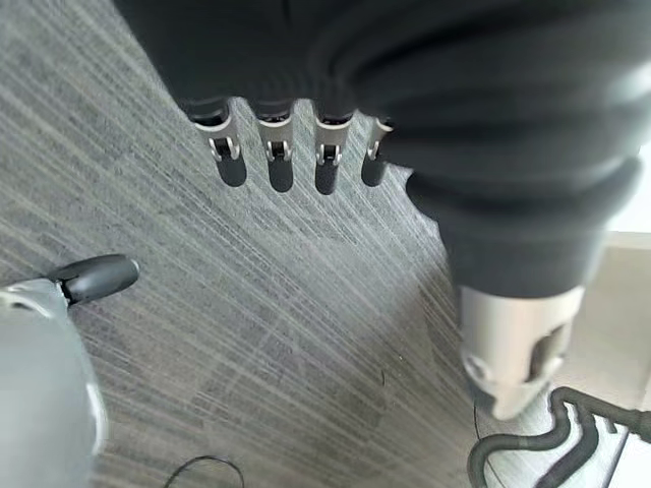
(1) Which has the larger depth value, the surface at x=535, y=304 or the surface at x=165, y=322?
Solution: surface at x=165, y=322
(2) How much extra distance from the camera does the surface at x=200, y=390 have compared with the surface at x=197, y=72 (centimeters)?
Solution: 58.9
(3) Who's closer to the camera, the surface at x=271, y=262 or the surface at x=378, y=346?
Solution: surface at x=271, y=262
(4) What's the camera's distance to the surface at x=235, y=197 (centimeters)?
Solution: 64.3
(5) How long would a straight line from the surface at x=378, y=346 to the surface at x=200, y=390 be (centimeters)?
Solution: 48.2
